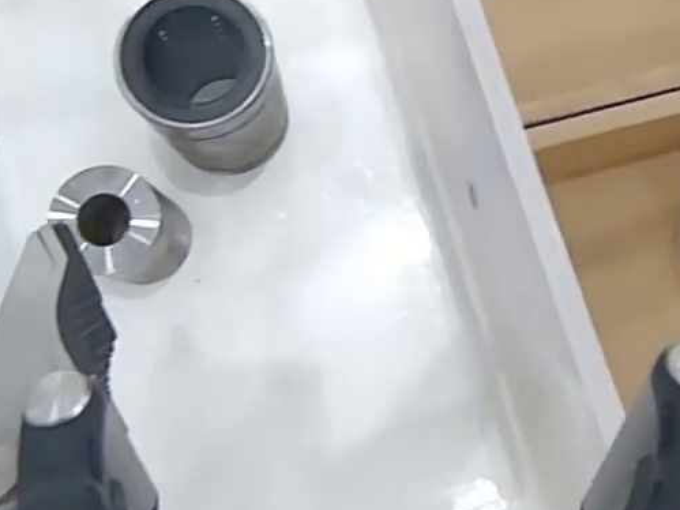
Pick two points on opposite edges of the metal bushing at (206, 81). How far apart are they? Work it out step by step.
Actual span ≈ 4.9 cm
Edge pixels: (158, 130), (264, 24)
Span in pixels = √((264 - 158)² + (130 - 24)²) = 150 px
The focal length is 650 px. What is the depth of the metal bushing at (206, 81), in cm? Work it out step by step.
Depth = focal length · actual span / span in pixels = 650 · 4.9 / 150 = 21.2 cm
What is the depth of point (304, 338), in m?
0.266
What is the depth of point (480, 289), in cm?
26.7
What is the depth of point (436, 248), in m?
0.276
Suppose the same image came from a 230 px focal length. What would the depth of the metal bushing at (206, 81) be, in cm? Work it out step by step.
Depth = focal length · actual span / span in pixels = 230 · 4.9 / 150 = 7.5 cm
